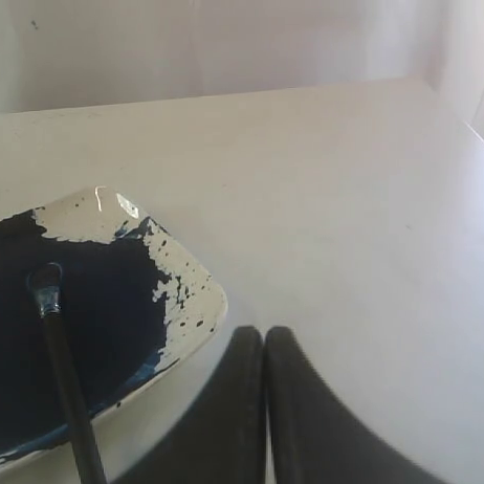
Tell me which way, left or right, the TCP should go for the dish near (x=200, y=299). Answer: left
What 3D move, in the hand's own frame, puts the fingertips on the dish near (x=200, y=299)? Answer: left: 0.035 m, down: 0.093 m, forward: 0.211 m
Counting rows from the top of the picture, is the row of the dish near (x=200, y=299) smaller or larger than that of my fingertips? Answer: smaller
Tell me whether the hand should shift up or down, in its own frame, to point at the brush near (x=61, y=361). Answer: down
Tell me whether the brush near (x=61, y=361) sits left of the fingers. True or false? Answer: true
